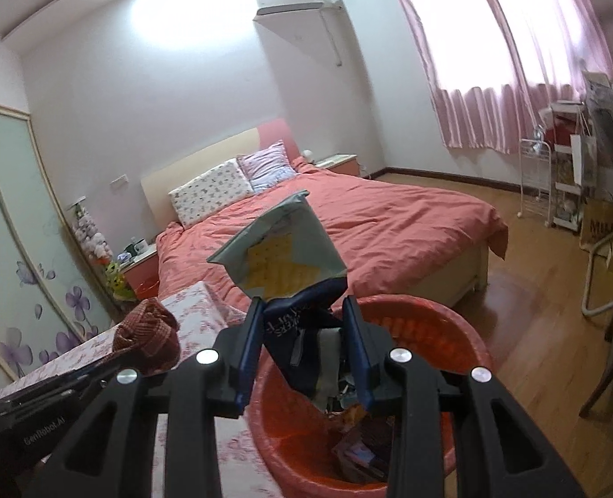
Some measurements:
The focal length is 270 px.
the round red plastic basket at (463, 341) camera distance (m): 0.27
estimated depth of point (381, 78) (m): 2.50
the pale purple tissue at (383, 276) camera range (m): not in view
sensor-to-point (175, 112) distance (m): 2.07
